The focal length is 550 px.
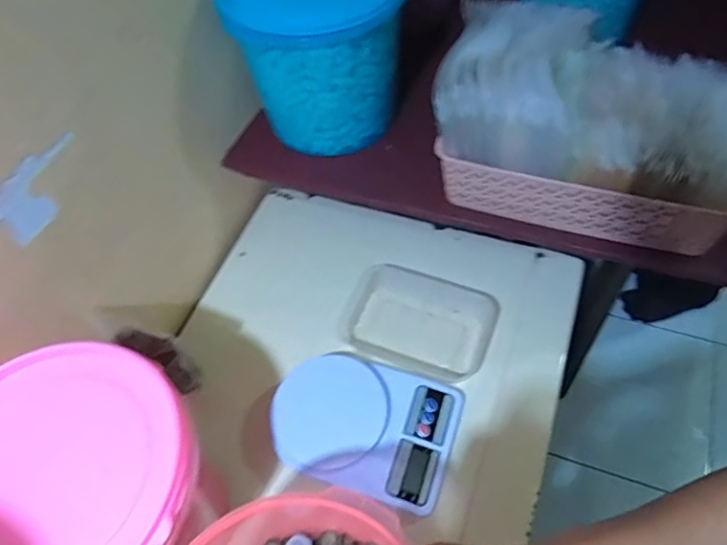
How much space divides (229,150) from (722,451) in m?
1.561

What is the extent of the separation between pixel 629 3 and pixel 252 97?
54.5cm

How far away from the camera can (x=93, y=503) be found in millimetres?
428

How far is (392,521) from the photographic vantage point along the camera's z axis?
40.6 cm

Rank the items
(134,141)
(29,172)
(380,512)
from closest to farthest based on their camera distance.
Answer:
(380,512), (29,172), (134,141)

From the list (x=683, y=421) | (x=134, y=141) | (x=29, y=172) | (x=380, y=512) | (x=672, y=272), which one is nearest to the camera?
(x=380, y=512)

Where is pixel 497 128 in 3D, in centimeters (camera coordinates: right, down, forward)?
(13.3, -14.2, 53.5)

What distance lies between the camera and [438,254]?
726mm

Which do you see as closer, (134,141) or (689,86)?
(689,86)

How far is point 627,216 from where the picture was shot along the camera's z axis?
0.556 meters

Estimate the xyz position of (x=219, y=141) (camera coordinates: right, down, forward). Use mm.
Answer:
(-189, -173, 739)

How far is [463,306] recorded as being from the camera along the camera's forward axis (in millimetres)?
696

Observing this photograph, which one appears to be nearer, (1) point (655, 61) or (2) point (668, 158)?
(2) point (668, 158)

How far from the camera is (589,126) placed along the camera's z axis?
0.555 metres

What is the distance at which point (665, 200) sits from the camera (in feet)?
1.697

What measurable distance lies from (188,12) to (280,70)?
13.5 cm

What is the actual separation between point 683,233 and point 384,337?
35.5 centimetres

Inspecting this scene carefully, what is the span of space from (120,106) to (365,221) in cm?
33.2

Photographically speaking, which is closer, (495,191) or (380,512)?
(380,512)

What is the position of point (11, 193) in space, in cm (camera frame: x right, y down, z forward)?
(-29.4, -6.6, 48.0)

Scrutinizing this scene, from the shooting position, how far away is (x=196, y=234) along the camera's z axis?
0.767m

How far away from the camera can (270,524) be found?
0.472 m

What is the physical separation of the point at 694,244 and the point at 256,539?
20.34 inches
